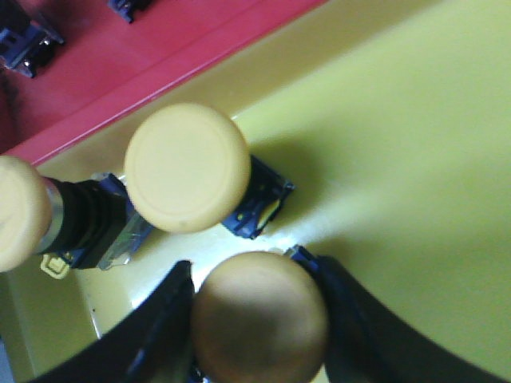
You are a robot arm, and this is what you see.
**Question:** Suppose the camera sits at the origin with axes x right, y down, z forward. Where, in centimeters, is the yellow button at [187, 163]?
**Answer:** (-1.9, -0.5, 11.1)

